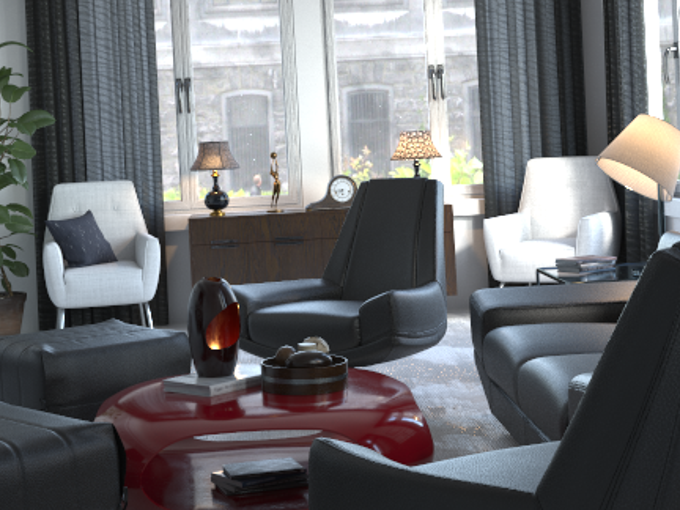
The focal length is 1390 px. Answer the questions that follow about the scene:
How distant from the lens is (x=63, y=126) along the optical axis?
758cm

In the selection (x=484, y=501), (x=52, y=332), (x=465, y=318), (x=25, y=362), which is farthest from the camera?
(x=465, y=318)

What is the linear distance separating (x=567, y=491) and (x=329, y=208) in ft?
17.9

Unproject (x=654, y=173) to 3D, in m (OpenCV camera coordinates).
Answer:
(1.16, -0.30, 5.20)

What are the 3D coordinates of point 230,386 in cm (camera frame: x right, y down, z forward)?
(-31, 36, 390)

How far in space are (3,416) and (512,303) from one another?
1997 mm

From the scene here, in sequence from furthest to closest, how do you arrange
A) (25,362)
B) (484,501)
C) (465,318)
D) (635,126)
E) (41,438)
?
(465,318) → (635,126) → (25,362) → (41,438) → (484,501)

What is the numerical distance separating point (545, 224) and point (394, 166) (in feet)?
2.97

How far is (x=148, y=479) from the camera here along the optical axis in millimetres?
4121

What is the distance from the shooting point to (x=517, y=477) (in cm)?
257

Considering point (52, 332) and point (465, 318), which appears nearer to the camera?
point (52, 332)

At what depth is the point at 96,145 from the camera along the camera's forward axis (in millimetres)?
7648

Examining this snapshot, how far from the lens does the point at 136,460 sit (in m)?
3.56

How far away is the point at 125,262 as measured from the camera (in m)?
7.34

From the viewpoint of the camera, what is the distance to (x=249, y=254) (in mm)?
7351

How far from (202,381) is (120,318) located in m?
3.86

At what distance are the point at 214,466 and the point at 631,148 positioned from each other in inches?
80.4

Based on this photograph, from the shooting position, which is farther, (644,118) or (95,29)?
(95,29)

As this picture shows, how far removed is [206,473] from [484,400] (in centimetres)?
135

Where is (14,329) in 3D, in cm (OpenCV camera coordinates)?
(-170, 39, 724)

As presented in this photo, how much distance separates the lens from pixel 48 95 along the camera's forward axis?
755cm

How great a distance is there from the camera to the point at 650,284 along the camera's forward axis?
2.07 meters

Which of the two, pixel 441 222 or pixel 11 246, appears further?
pixel 11 246
